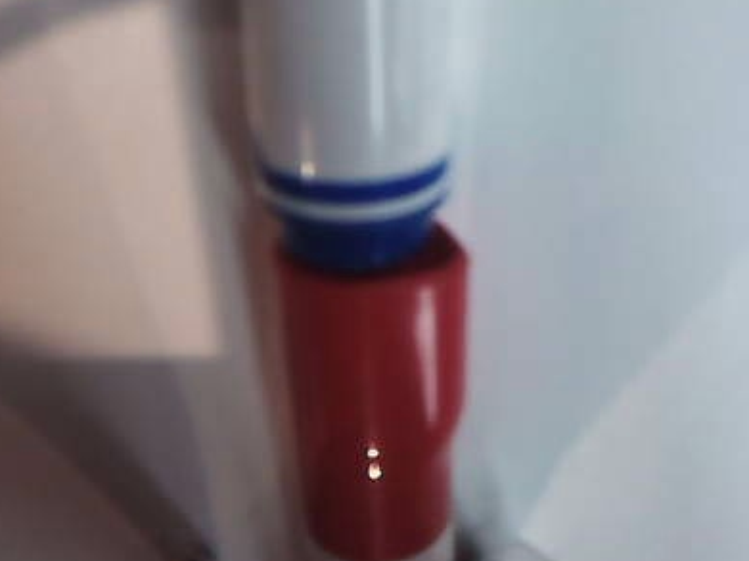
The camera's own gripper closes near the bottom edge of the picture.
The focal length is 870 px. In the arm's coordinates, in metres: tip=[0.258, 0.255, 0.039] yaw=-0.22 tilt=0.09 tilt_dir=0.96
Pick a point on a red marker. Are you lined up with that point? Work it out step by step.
Red marker: pixel (372, 416)
Where the gripper would land: (345, 558)
Offset right in the image ≈ 0.004 m
Offset up in the image ≈ 0.028 m
Image right, in the arm's axes = (cos(yaw), sin(yaw)) = (cos(-0.22), sin(-0.22)) = (0.976, -0.218)
Image up, in the arm's axes = (-sin(yaw), cos(yaw)) = (0.218, 0.976)
Move = offset right × image right + offset up × image up = 0.004 × (0.976, -0.218) + 0.028 × (0.218, 0.976) = (0.010, 0.026) m
Target = tip + move = (0.258, 0.255) + (0.010, 0.026) = (0.268, 0.281) m
Length of the move = √(0.010² + 0.026²) = 0.028 m
Lined up (within 0.02 m)? 0.028 ≥ 0.02, so no
